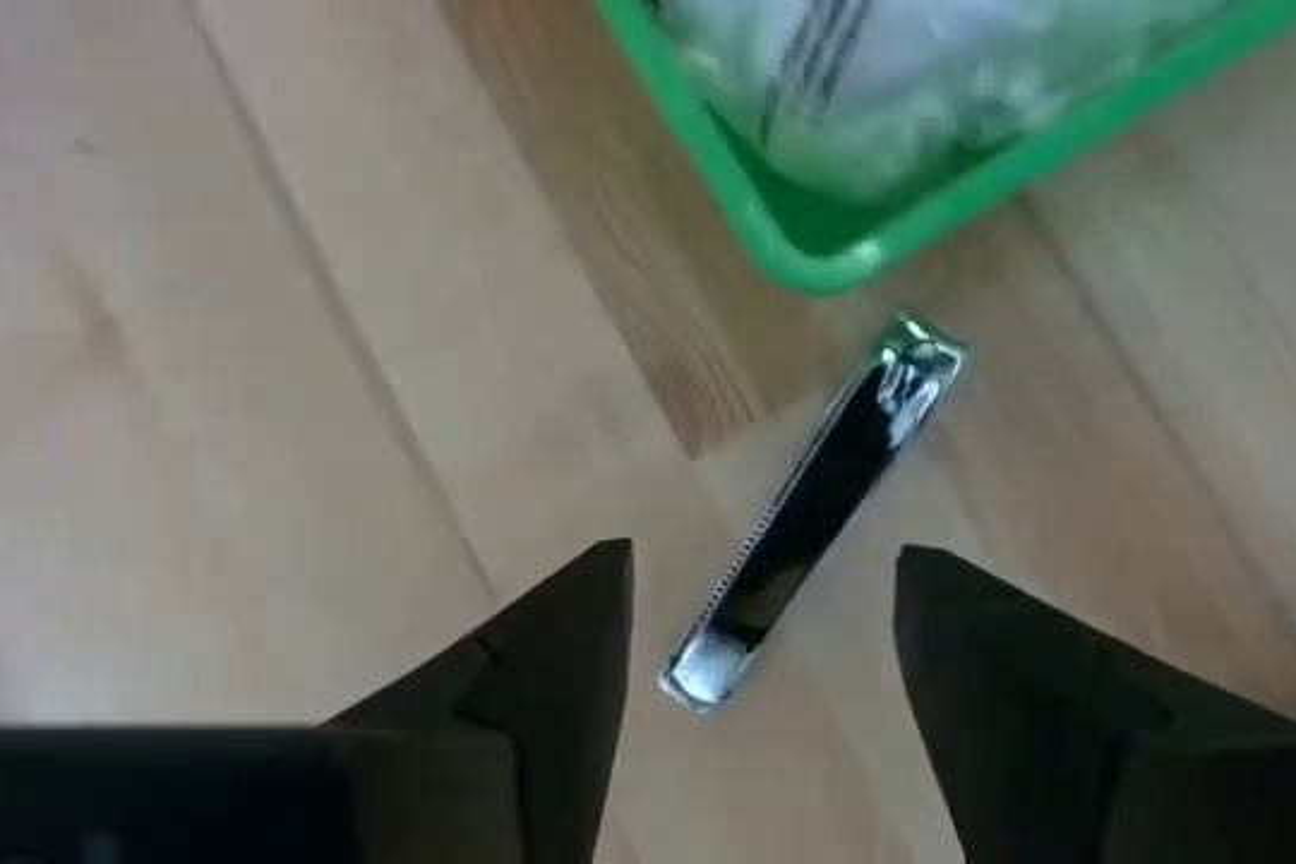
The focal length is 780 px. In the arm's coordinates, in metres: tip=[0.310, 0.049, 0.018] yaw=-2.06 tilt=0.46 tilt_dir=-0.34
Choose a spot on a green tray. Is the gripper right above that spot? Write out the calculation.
Green tray: pixel (884, 229)
Going straight down, the gripper lands at: (762, 555)
Offset right in the picture ≈ 0.012 m
Offset up in the picture ≈ 0.038 m
Picture right, in the arm's axes = (cos(yaw), sin(yaw)) = (cos(-2.06), sin(-2.06)) = (-0.470, -0.883)
Picture up, in the arm's axes = (-sin(yaw), cos(yaw)) = (0.883, -0.470)
Move = offset right · picture right + offset up · picture up = 0.012 · (-0.470, -0.883) + 0.038 · (0.883, -0.470) = (0.028, -0.028) m
New position = tip + move = (0.310, 0.049) + (0.028, -0.028) = (0.338, 0.021) m
Distance to move = √(0.028² + (-0.028)²) = 0.040 m
Lined up (within 0.02 m)? 0.040 ≥ 0.02, so no
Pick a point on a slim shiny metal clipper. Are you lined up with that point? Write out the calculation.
Slim shiny metal clipper: pixel (810, 519)
Going straight down, the gripper lands at: (762, 555)
Offset right in the picture ≈ 0.008 m
Offset up in the picture ≈ 0.006 m
Picture right, in the arm's axes = (cos(yaw), sin(yaw)) = (cos(-2.06), sin(-2.06)) = (-0.470, -0.883)
Picture up, in the arm's axes = (-sin(yaw), cos(yaw)) = (0.883, -0.470)
Move = offset right · picture right + offset up · picture up = 0.008 · (-0.470, -0.883) + 0.006 · (0.883, -0.470) = (0.002, -0.010) m
New position = tip + move = (0.310, 0.049) + (0.002, -0.010) = (0.312, 0.039) m
Distance to move = √(0.002² + (-0.010)²) = 0.010 m
Lined up (within 0.02 m)? 0.010 < 0.02, so yes
